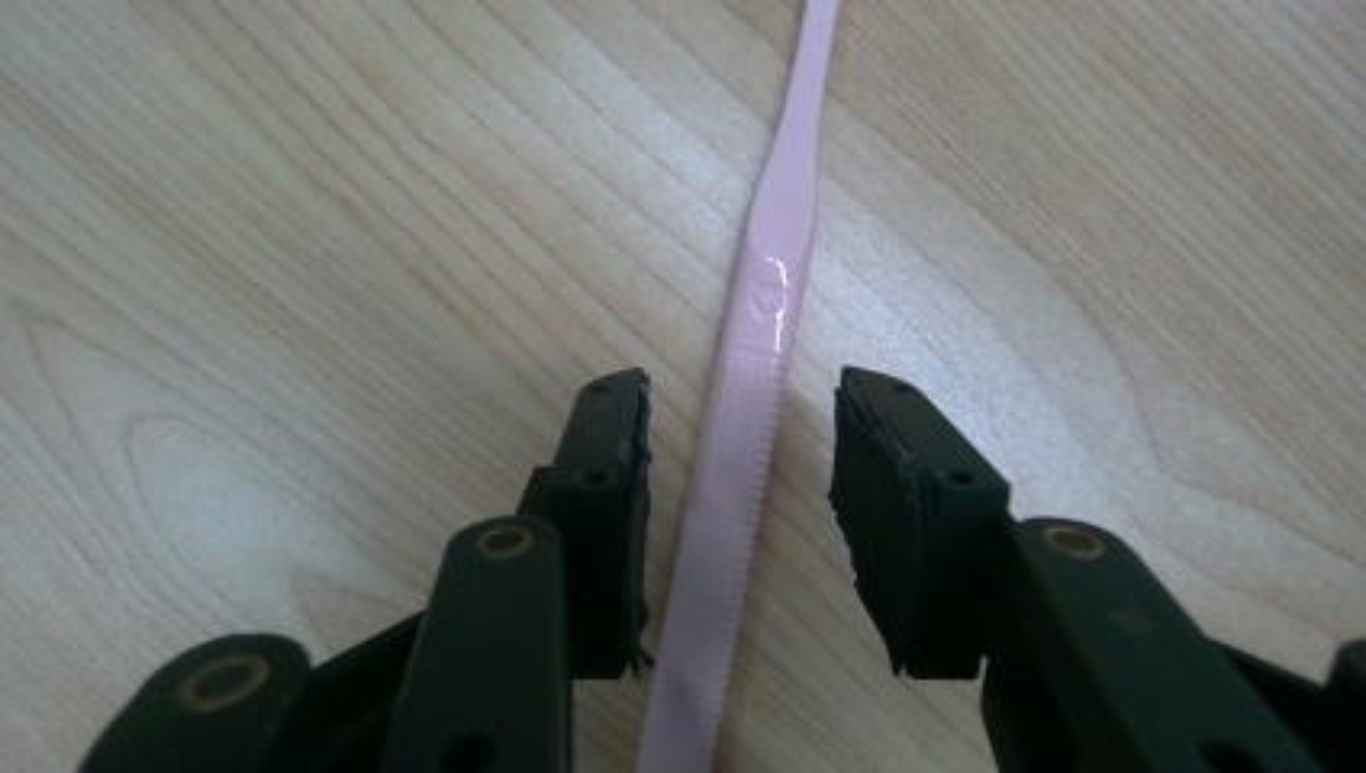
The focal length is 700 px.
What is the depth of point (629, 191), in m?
0.130
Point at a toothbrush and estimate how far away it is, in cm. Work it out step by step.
Position in the image: (765, 278)
Edges: (714, 381), (780, 394)
Size in the image = √((780 - 714)² + (394 - 381)²) = 67 px
Real size ≈ 1.2 cm
Depth = focal length · real size / size in the image = 700 · 1.2 / 67 = 12.5 cm
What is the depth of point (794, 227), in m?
0.128
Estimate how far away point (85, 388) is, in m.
0.132
